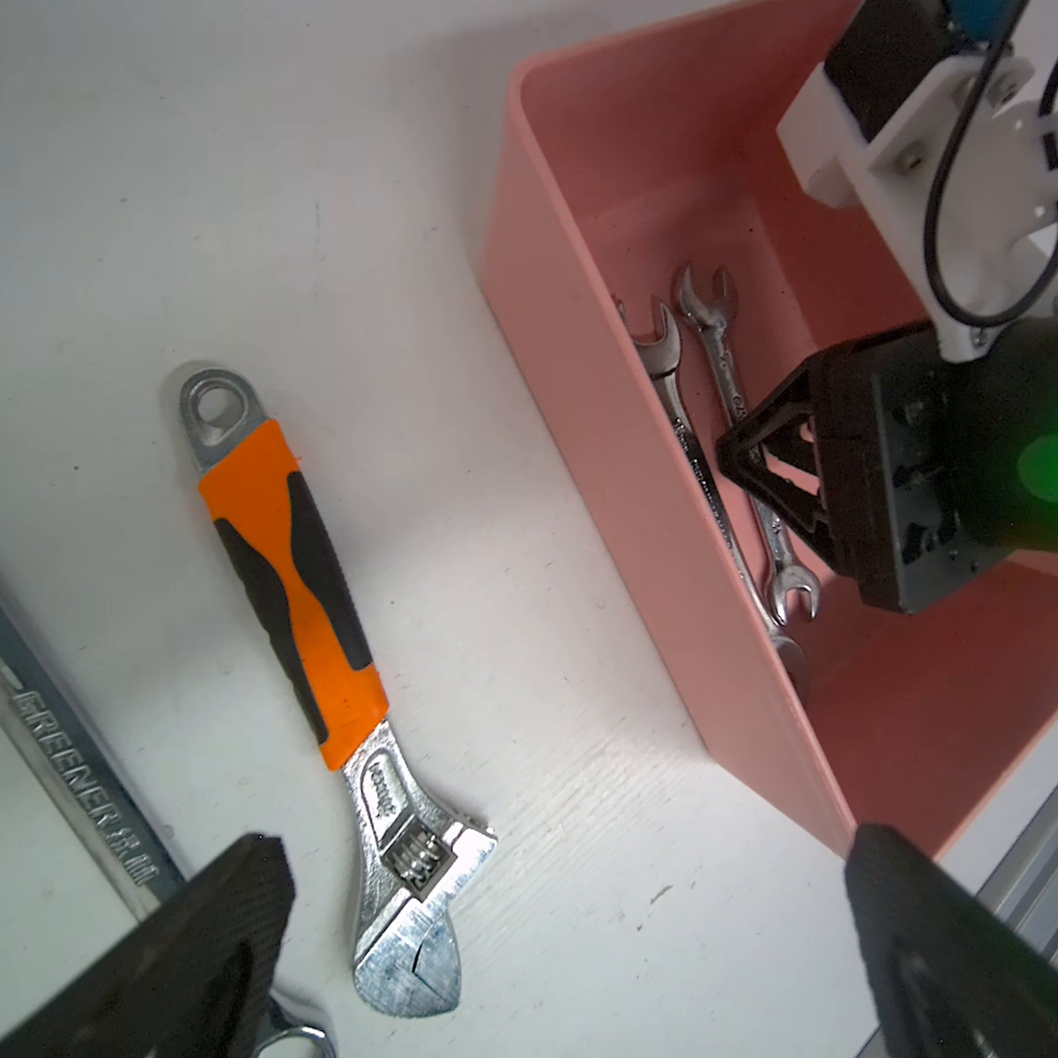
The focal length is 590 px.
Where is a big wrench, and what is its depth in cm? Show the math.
Location: (427, 850)
Opposite edges: (270, 420), (455, 1006)
Size in pixels = sqrt((455 - 270)^2 + (1006 - 420)^2) = 615 px
Physical size: about 18.4 cm
Distance from the camera = focal length * physical size / size in pixels = 590 * 18.4 / 615 = 17.7 cm
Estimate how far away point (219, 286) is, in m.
0.191
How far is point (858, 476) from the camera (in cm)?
16.0
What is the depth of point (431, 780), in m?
0.202
